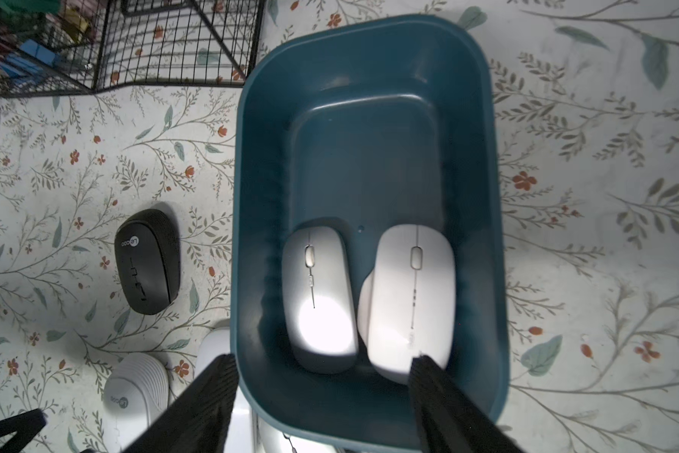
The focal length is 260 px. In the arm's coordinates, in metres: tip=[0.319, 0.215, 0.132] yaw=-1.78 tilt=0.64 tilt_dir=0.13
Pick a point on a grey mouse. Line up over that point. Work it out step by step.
Grey mouse: pixel (318, 299)
Spot straight below the gripper: (361, 309)
Error right in the image ≈ -0.032 m
Error up in the image ≈ 0.007 m
Image right, in the arm's axes = (cos(yaw), sin(yaw)) = (cos(-1.78), sin(-1.78)) = (-0.208, -0.978)
Image up, in the arm's axes = (-sin(yaw), cos(yaw)) = (0.978, -0.208)
Move = error right × image right + error up × image up = -0.032 × (-0.208, -0.978) + 0.007 × (0.978, -0.208) = (0.014, 0.030) m
New position = tip + move = (0.319, 0.215) + (0.014, 0.030) = (0.333, 0.245) m
Distance to move = √(0.014² + 0.030²) = 0.033 m
Already lined up (within 0.02 m)? 0.033 ≥ 0.02, so no
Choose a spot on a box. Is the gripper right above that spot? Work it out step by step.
Box: pixel (366, 157)
Spot straight below the gripper: (361, 309)
Error right in the image ≈ 0.005 m
Error up in the image ≈ 0.120 m
Image right, in the arm's axes = (cos(yaw), sin(yaw)) = (cos(-1.78), sin(-1.78)) = (-0.208, -0.978)
Image up, in the arm's axes = (-sin(yaw), cos(yaw)) = (0.978, -0.208)
Move = error right × image right + error up × image up = 0.005 × (-0.208, -0.978) + 0.120 × (0.978, -0.208) = (0.116, -0.030) m
New position = tip + move = (0.319, 0.215) + (0.116, -0.030) = (0.435, 0.185) m
Distance to move = √(0.116² + (-0.030)²) = 0.120 m
Lined up (within 0.02 m)? 0.120 ≥ 0.02, so no
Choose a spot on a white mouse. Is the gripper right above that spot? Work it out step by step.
White mouse: pixel (412, 295)
Spot straight below the gripper: (361, 309)
Error right in the image ≈ 0.038 m
Error up in the image ≈ 0.013 m
Image right, in the arm's axes = (cos(yaw), sin(yaw)) = (cos(-1.78), sin(-1.78)) = (-0.208, -0.978)
Image up, in the arm's axes = (-sin(yaw), cos(yaw)) = (0.978, -0.208)
Move = error right × image right + error up × image up = 0.038 × (-0.208, -0.978) + 0.013 × (0.978, -0.208) = (0.005, -0.040) m
New position = tip + move = (0.319, 0.215) + (0.005, -0.040) = (0.324, 0.175) m
Distance to move = √(0.005² + (-0.040)²) = 0.040 m
Lined up (within 0.02 m)? 0.040 ≥ 0.02, so no
